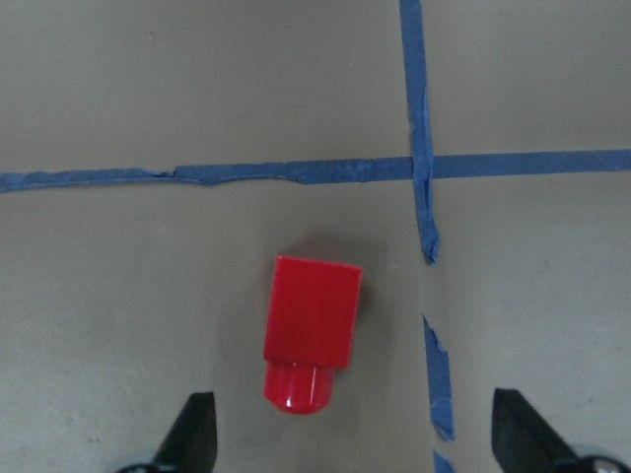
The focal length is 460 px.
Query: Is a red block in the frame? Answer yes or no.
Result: yes
